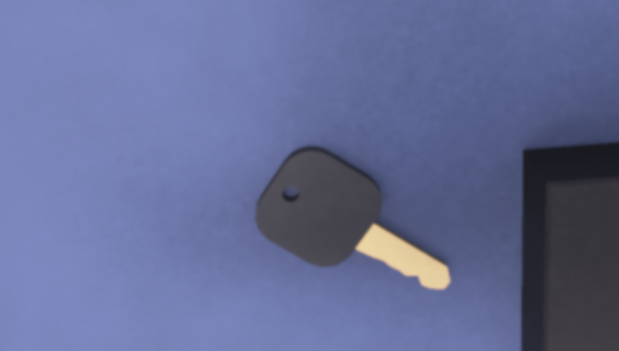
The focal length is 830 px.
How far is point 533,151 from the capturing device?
0.635 feet

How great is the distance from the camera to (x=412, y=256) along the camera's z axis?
20.3cm

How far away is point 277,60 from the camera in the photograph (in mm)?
188

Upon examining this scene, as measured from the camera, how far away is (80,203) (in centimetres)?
20.1

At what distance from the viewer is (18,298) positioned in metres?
0.210

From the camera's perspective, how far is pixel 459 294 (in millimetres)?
211

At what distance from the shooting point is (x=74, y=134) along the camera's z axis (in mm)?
194

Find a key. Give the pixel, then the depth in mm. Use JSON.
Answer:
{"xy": [336, 217], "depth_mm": 199}

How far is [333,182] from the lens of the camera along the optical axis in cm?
19.5
